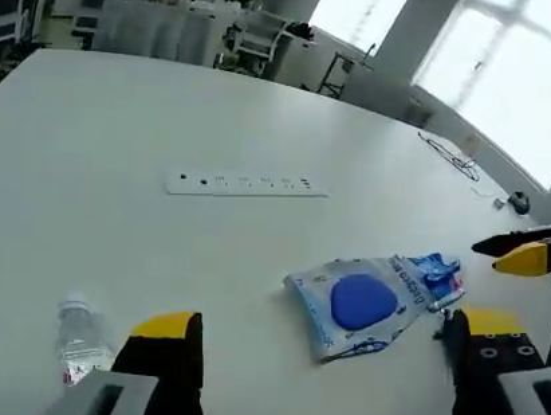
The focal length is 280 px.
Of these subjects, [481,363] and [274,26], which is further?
[274,26]

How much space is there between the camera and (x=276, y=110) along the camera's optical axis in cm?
76.0

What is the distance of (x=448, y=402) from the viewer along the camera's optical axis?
0.25 m

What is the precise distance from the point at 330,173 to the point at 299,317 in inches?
14.23

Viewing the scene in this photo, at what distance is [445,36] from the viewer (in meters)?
2.04

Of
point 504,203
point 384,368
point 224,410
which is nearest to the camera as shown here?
point 224,410

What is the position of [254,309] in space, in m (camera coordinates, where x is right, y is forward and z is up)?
(-0.027, 0.299, -0.112)

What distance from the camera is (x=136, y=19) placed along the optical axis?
718 millimetres

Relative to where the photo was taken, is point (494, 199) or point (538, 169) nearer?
point (494, 199)

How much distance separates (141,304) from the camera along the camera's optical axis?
0.25 metres

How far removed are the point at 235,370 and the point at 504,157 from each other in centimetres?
243.1

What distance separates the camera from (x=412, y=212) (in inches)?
23.98

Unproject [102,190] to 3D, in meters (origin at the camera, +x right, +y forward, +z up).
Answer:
(-0.238, 0.332, 0.019)

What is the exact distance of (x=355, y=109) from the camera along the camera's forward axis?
113.3 cm

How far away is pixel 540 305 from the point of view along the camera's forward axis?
498 mm

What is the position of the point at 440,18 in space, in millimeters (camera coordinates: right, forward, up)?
(1577, 2006, 1920)

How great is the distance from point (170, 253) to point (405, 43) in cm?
313.0

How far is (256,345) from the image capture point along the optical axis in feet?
0.87

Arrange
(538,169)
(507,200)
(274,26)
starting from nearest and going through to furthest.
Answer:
1. (507,200)
2. (538,169)
3. (274,26)

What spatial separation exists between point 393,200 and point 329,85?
2.77 m

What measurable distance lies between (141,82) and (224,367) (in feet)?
2.10

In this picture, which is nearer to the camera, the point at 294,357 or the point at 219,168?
the point at 294,357

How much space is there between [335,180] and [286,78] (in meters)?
3.04
